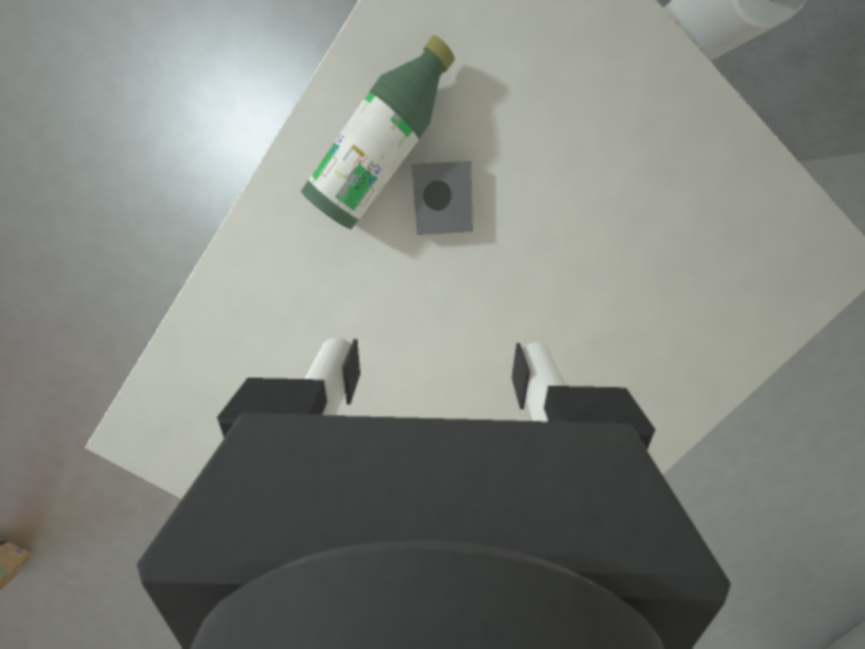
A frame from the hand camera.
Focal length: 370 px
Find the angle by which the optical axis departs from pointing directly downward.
17 degrees
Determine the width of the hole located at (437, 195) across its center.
33 mm
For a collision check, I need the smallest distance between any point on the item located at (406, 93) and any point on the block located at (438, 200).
10 mm
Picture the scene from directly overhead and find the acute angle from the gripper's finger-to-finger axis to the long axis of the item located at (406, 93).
52 degrees
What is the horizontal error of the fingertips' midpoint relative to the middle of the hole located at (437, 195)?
75 mm
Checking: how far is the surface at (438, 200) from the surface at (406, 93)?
116 mm
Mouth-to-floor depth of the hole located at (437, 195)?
17 mm
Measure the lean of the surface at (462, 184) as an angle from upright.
90 degrees
